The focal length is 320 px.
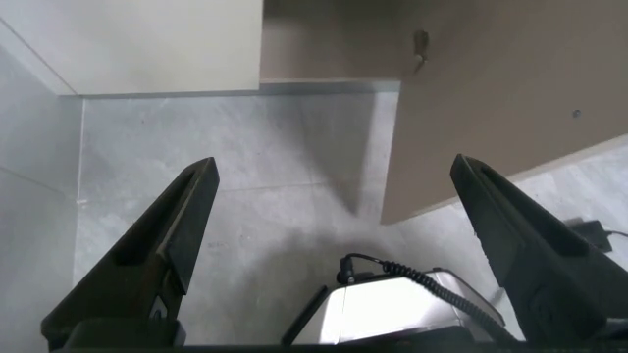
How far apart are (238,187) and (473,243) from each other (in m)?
0.665

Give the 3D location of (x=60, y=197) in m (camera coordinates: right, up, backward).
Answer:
(-0.529, -0.039, -0.672)

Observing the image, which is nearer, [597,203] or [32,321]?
[32,321]

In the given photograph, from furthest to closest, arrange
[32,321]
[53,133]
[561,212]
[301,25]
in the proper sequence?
[561,212] → [301,25] → [53,133] → [32,321]

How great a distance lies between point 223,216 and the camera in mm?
795

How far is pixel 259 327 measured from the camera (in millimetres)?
744

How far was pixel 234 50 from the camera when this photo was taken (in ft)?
2.044

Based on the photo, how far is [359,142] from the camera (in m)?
0.917

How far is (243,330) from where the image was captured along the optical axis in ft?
2.419

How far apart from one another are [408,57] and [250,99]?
429mm

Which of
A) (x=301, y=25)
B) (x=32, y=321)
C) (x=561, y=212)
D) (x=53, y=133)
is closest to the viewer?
(x=32, y=321)

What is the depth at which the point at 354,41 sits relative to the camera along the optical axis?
85.3cm

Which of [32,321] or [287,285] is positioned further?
[287,285]

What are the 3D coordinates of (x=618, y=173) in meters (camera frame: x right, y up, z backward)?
(1.056, 0.020, -1.093)

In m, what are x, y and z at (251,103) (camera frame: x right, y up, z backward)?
(-0.164, 0.206, -0.877)

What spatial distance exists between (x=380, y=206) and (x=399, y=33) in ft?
1.532

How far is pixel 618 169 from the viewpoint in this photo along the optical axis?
3.599 ft

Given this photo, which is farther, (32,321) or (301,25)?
(301,25)

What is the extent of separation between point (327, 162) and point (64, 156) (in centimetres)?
60.9

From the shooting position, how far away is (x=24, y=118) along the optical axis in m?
0.582

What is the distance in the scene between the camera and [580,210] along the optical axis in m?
1.011

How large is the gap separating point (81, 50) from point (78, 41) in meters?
0.022

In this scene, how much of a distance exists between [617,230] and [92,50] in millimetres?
1493
